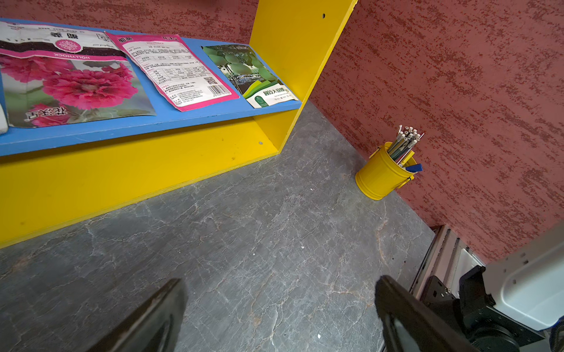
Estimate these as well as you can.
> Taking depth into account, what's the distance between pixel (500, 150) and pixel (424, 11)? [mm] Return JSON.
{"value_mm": 360}
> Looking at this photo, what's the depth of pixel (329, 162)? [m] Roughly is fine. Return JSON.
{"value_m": 0.55}
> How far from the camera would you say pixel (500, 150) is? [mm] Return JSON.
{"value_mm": 461}
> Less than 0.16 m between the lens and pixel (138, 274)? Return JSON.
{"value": false}
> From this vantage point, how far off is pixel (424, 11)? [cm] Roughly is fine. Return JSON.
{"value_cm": 49}
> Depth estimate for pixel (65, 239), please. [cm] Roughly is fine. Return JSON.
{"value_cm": 25}
